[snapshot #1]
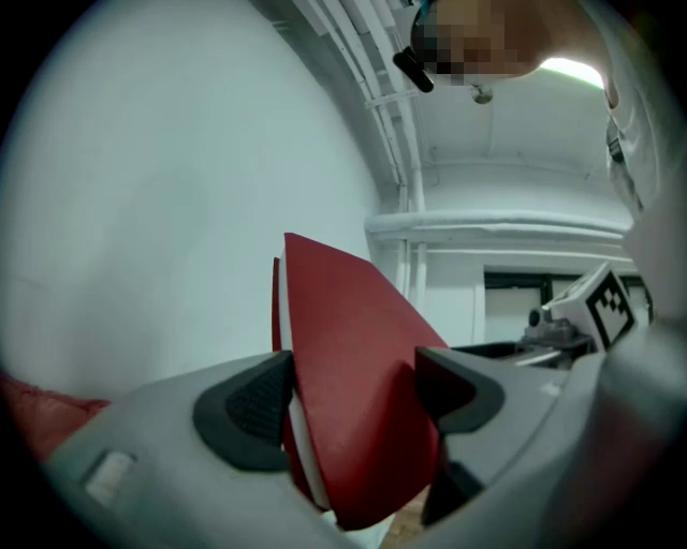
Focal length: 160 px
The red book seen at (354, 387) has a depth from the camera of 66 millimetres.
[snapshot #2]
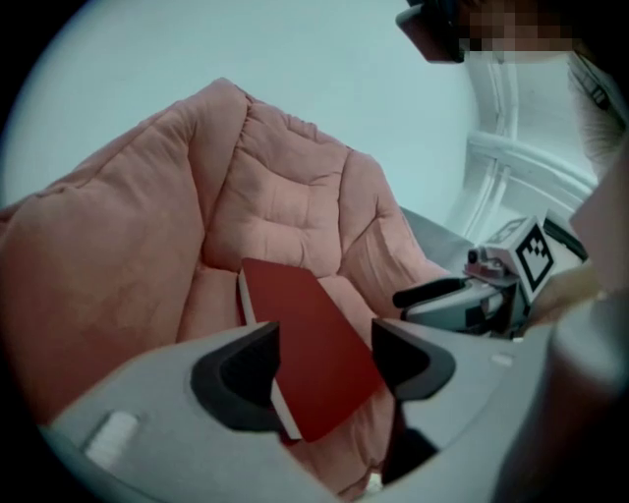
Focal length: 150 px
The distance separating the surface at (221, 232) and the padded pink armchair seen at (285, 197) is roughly 190 millimetres.
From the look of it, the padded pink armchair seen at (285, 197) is 383 millimetres from the camera.
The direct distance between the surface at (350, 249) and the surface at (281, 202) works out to 235 millimetres.
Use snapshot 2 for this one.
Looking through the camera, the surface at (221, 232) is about 265 millimetres away.
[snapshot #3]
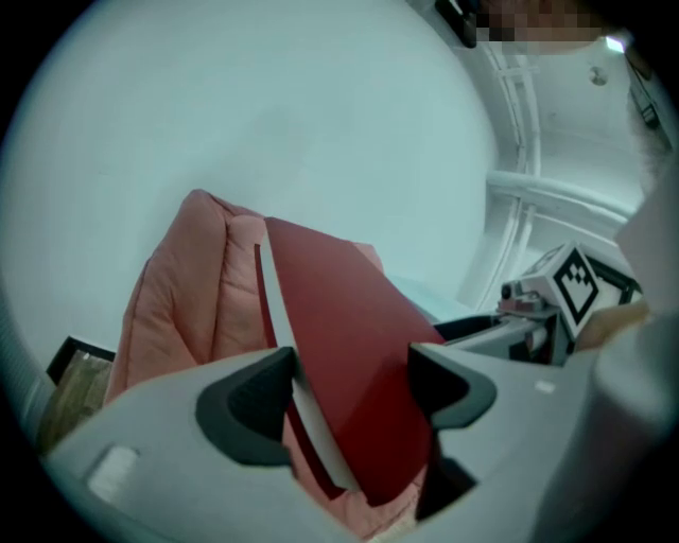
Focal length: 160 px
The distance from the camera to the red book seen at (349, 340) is 92 millimetres.
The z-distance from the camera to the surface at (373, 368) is 82 millimetres.
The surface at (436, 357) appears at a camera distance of 61 millimetres.
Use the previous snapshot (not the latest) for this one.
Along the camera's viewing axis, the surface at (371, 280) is 336 millimetres out.
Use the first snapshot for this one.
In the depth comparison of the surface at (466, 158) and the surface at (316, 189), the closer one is the surface at (316, 189).
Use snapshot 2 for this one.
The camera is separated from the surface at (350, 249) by 431 millimetres.
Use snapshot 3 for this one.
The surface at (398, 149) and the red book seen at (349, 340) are 853 millimetres apart.
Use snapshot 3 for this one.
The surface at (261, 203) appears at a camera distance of 463 millimetres.
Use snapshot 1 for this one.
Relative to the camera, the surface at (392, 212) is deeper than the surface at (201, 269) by 1342 millimetres.
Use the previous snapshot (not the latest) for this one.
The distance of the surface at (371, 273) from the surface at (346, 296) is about 80 millimetres.
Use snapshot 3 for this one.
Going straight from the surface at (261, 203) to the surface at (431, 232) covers 996 millimetres.
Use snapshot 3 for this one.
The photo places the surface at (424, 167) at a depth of 741 millimetres.
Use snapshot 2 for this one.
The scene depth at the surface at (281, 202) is 373 millimetres.
